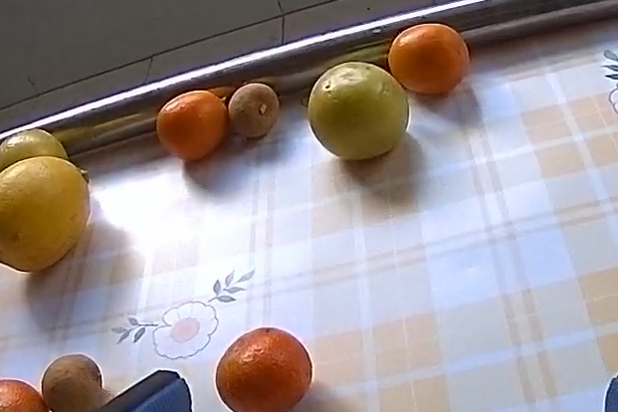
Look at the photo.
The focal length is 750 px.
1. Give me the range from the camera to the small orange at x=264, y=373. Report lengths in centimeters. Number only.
25
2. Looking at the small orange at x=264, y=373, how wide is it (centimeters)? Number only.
3
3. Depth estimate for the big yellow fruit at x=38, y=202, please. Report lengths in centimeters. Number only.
34
